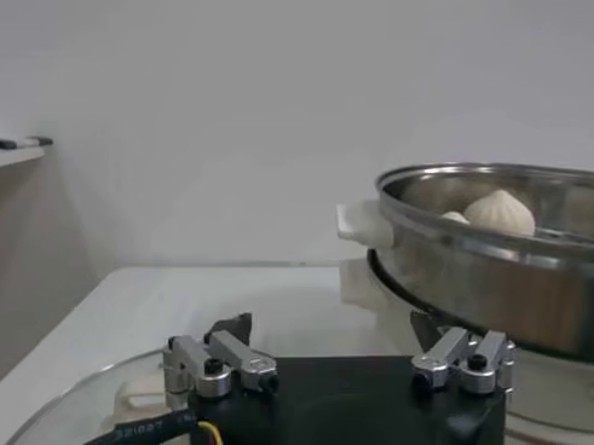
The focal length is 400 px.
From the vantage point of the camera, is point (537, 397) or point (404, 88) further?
point (404, 88)

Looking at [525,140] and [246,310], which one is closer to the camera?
[246,310]

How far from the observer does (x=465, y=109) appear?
24.92 inches

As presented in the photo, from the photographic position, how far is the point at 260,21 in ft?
1.95

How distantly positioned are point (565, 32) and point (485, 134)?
18.9 cm

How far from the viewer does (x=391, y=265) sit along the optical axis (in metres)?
0.33

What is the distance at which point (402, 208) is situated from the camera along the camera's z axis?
0.967 feet

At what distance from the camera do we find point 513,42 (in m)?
0.60

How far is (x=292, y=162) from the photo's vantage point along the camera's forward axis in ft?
2.16

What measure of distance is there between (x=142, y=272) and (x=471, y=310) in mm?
562

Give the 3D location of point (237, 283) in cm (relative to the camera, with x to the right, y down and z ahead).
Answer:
(-9.5, 9.8, 64.3)

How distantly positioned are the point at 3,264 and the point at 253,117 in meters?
0.51

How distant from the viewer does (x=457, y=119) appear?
2.092ft

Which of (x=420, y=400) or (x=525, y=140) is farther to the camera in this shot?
(x=525, y=140)

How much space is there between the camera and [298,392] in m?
0.15

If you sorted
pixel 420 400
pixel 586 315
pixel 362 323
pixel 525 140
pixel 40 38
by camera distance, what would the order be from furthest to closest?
pixel 525 140 > pixel 40 38 > pixel 362 323 > pixel 586 315 > pixel 420 400

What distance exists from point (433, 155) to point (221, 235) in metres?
0.38

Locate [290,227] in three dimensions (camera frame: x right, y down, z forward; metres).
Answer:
(-0.010, 0.010, 0.692)

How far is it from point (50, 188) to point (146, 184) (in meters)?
0.16

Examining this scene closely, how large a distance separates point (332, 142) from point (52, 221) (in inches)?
19.32

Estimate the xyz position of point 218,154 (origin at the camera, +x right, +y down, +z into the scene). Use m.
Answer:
(-0.127, -0.111, 0.654)

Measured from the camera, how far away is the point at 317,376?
163 millimetres

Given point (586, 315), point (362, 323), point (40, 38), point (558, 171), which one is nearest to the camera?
point (586, 315)
